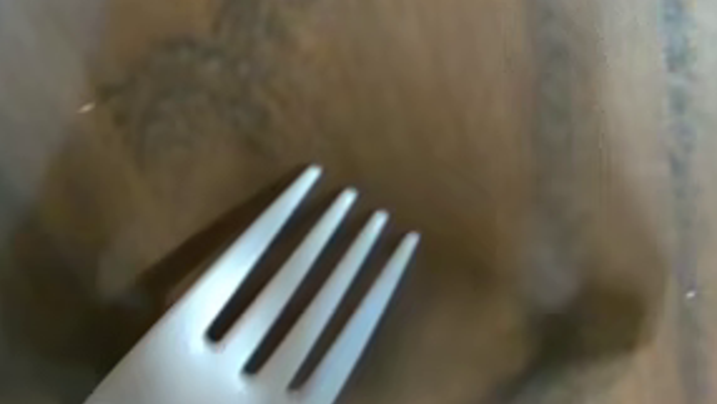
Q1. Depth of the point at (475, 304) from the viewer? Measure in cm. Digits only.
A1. 10.7

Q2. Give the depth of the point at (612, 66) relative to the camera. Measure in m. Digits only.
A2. 0.091

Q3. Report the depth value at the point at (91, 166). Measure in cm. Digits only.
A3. 9.5

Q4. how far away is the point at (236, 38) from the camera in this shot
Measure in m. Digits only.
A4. 0.088

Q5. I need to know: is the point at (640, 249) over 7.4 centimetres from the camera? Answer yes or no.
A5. yes

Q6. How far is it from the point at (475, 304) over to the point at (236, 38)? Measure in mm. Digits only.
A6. 46

